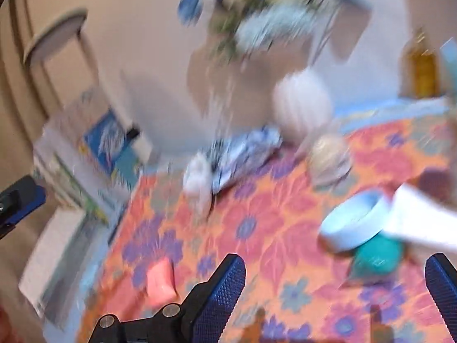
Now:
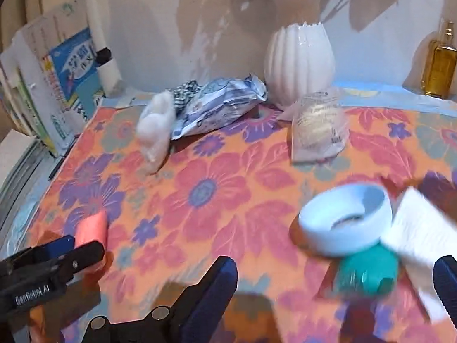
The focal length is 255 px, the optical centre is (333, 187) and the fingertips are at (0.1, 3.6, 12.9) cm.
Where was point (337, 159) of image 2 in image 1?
[348, 177]
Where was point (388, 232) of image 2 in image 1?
[386, 223]
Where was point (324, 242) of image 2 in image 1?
[338, 241]
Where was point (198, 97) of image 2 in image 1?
[226, 153]
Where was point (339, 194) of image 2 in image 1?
[349, 204]
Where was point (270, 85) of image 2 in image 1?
[281, 130]
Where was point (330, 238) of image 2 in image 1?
[341, 237]
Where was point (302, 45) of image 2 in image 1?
[298, 90]
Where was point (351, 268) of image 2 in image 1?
[360, 256]
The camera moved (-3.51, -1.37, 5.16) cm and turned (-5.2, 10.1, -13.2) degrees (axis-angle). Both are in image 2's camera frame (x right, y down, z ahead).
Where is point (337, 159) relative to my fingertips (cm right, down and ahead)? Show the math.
In image 1: (348, 177)
Lens distortion: small
Without the rotation = (348, 177) rotated by (5.2, -10.1, 13.2) degrees = (308, 152)
Parallax in x = 308 - 337 = -29 px
Pixels from centre = 308 - 333 = -25 px
Depth = (focal length × move right - pixels from centre × move ahead) / parallax = (255 × (-3.51) - (-25) × 5.16) / (-29) = (-895.05 - (-129)) / (-29) = -766.05 / (-29) = 26.4 cm
Right of the camera = (x - centre x) × depth / focal length = (337 - 333) × 26.4 / 255 = 0.4 cm
Down from the camera = (y - centre y) × depth / focal length = (159 - 187) × 26.4 / 255 = -2.9 cm
From the fingertips = (right, down, depth) - fingertips = (0.4, -2.9, 26.4) - (0.1, 3.6, 12.9) = (0.3, -6.5, 13.5) cm
Between the fingers? no
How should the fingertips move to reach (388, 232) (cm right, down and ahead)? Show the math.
In image 1: (386, 223)
Lens distortion: small
Without the rotation = (386, 223) rotated by (5.2, -10.1, 13.2) degrees = (334, 205)
Parallax in x = 334 - 388 = -54 px
Pixels from centre = 334 - 333 = 1 px
Depth = (focal length × move right - pixels from centre × move ahead) / parallax = (255 × (-3.51) - 1 × 5.16) / (-54) = (-895.05 - 5.16) / (-54) = -900.21 / (-54) = 16.7 cm
Right of the camera = (x - centre x) × depth / focal length = (388 - 333) × 16.7 / 255 = 3.6 cm
Down from the camera = (y - centre y) × depth / focal length = (232 - 187) × 16.7 / 255 = 2.9 cm
From the fingertips = (right, down, depth) - fingertips = (3.6, 2.9, 16.7) - (0.1, 3.6, 12.9) = (3.5, -0.7, 3.8) cm
Between the fingers? no
